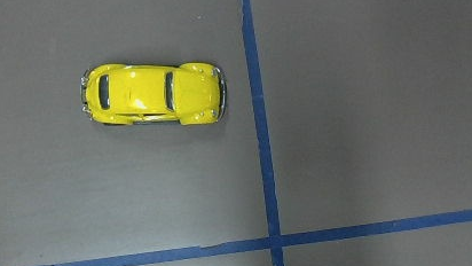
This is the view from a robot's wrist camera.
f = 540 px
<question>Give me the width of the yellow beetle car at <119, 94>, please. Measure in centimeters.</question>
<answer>4.0 centimeters or so.</answer>
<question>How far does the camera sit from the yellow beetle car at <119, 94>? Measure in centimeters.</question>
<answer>Roughly 39.1 centimeters from the viewpoint.</answer>
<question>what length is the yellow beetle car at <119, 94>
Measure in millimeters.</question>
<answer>I'd say 107 millimeters.</answer>
